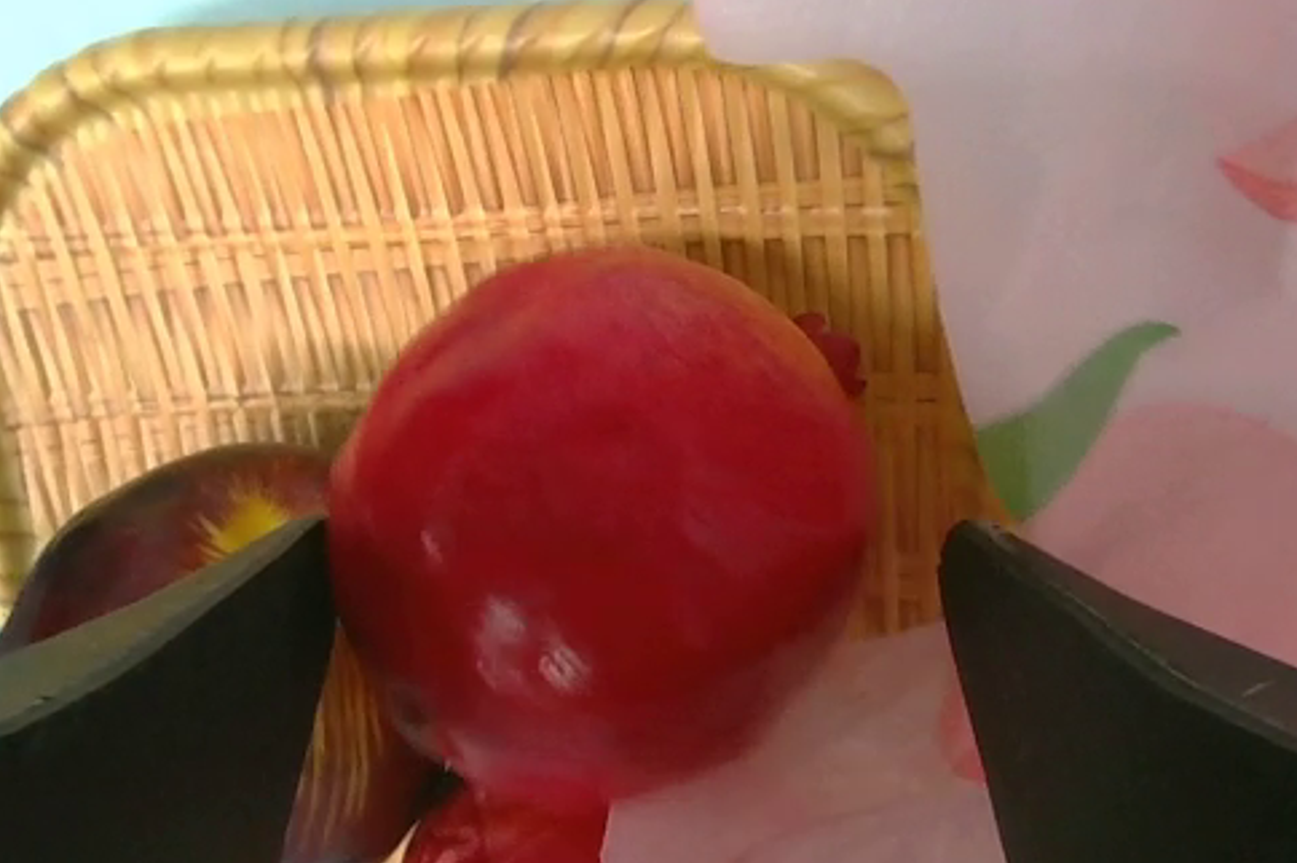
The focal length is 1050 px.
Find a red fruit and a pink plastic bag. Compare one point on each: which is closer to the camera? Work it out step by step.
Red fruit: pixel (601, 491), depth ≈ 10.9 cm
Pink plastic bag: pixel (1175, 9), depth ≈ 15.1 cm
Depths: 10.9 < 15.1
Closer: red fruit
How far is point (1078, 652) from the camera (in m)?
0.103
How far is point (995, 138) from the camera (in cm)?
16.0
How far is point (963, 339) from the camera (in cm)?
16.8
